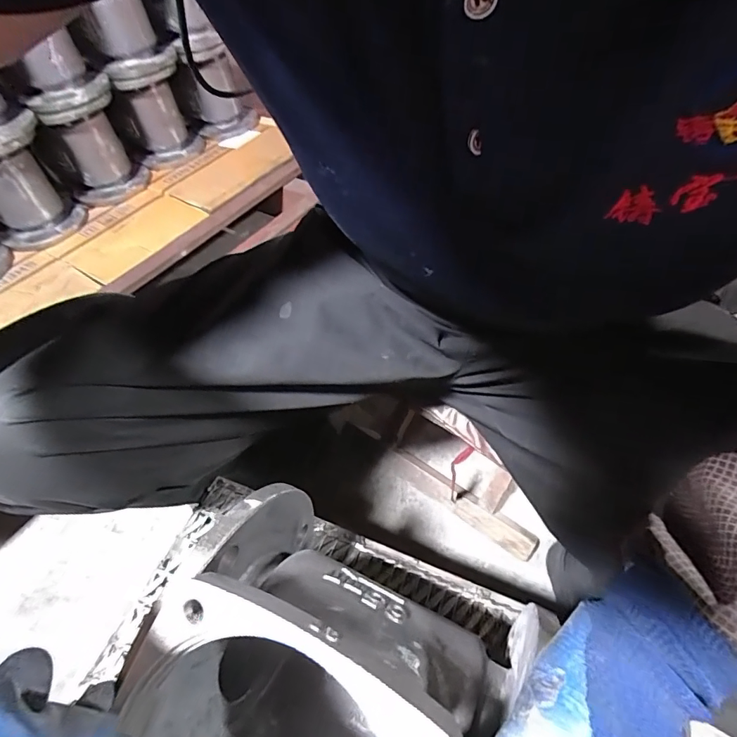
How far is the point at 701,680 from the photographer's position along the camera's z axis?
0.574 feet

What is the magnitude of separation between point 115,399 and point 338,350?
6.33 inches

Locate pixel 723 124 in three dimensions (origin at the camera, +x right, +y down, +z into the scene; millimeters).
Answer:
(110, -75, 135)

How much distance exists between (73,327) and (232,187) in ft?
2.71

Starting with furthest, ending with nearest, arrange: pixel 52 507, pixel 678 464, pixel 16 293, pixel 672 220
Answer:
pixel 16 293, pixel 52 507, pixel 678 464, pixel 672 220

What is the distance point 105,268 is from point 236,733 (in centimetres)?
86.1

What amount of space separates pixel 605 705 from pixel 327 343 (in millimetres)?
253

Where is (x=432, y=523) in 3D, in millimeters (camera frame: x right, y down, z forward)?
(90, 220, 621)

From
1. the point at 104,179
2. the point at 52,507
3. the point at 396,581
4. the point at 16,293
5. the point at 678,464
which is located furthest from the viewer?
the point at 104,179

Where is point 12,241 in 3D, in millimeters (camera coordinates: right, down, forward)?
(-751, -267, 923)

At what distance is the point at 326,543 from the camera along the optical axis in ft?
1.37

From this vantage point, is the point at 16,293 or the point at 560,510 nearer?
the point at 560,510

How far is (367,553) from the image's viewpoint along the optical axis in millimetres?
410

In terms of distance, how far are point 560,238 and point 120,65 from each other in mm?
1143

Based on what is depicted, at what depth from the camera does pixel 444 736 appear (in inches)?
6.51

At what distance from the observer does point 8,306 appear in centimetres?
83.8

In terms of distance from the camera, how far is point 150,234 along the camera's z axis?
0.95 meters

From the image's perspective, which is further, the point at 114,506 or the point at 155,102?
the point at 155,102

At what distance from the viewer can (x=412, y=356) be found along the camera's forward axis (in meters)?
0.35

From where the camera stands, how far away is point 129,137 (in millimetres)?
1133

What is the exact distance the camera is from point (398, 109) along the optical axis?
18.0 cm

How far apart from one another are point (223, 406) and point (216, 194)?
850mm

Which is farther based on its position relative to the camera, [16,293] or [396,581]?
[16,293]
